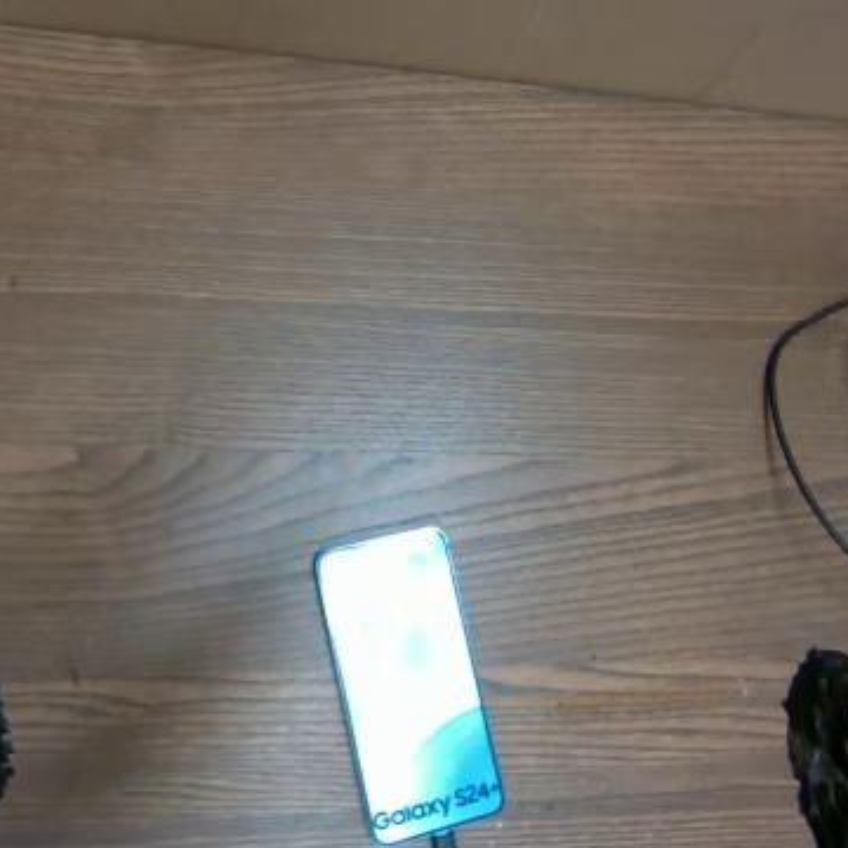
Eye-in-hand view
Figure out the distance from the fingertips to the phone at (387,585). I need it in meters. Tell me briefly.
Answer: Distance from the fingertips to the phone: 0.335 m.
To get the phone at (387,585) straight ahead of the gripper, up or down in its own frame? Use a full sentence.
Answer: You'd move down.
